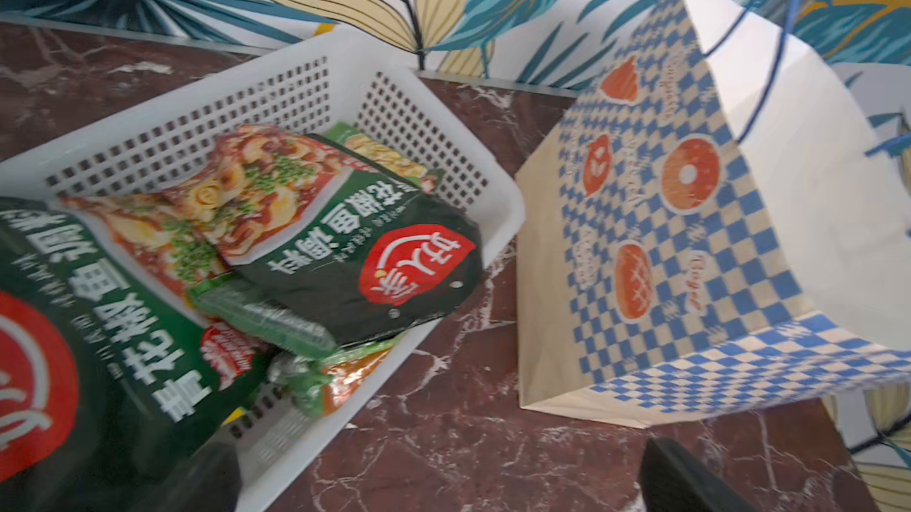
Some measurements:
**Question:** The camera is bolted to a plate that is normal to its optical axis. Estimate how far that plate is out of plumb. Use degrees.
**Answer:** 57 degrees

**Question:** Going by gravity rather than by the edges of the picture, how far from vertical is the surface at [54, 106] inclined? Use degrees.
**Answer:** 90 degrees

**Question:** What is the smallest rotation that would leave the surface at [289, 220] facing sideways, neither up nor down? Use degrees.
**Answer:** 82 degrees

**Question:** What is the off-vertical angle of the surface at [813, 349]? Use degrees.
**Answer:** 2 degrees

